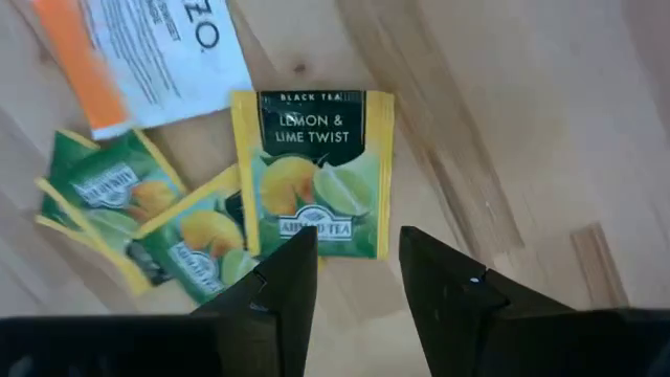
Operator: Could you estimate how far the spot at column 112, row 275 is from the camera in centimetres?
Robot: 19.9 cm.
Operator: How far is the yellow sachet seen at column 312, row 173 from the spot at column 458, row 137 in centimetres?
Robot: 5.9 cm.
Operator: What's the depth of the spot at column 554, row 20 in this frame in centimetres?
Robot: 11.1 cm.
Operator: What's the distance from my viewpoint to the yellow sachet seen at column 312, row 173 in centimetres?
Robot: 14.2 cm.
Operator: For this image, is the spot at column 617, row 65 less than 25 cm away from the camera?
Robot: Yes.
